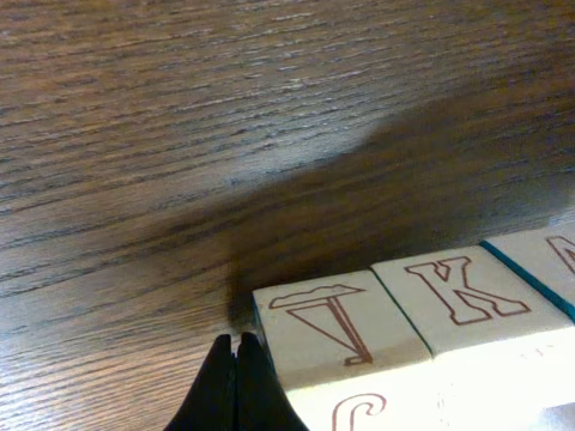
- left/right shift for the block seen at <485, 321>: Right by 2.1 inches
